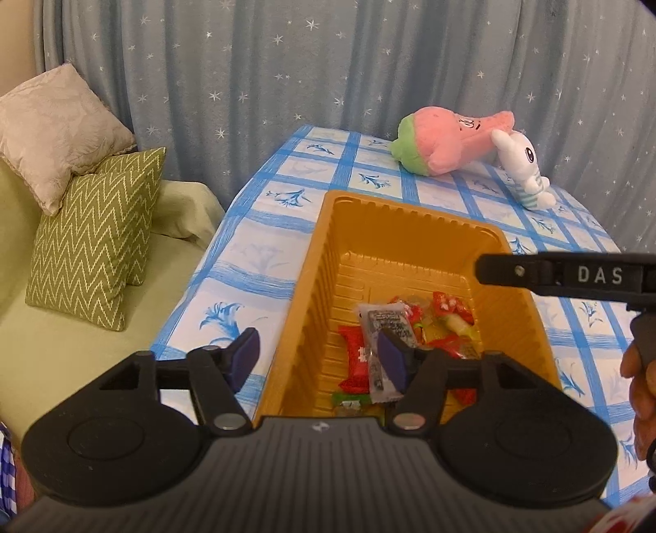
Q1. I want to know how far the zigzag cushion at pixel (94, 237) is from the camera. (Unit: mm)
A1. 562

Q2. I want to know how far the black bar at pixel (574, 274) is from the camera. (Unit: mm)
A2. 110

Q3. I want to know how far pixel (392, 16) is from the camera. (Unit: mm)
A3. 539

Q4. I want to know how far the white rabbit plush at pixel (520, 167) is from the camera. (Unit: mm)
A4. 454

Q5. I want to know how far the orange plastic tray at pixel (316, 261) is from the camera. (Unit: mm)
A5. 244

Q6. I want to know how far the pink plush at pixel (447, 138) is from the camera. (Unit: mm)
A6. 472

